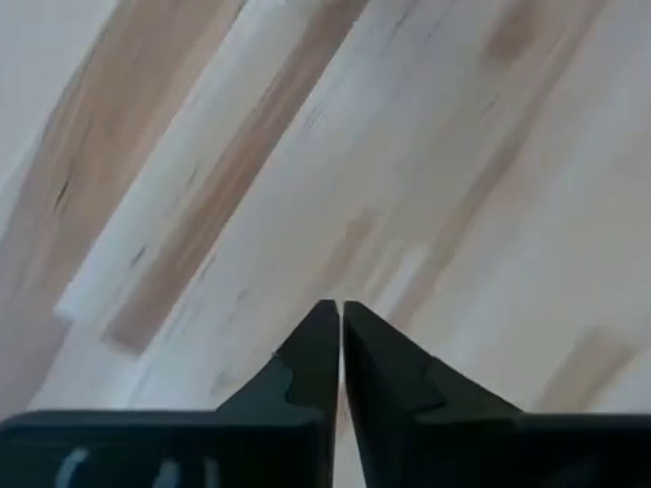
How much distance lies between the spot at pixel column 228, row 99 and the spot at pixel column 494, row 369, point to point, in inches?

7.2 inches.

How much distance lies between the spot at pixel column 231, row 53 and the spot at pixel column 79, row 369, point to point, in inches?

6.2 inches.

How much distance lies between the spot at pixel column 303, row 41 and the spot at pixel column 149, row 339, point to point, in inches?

5.9 inches.

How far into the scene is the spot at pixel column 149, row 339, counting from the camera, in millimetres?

197 millimetres.

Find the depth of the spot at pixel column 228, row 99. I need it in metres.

0.192 metres.

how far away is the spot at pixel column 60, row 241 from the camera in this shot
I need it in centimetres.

18.6 centimetres.

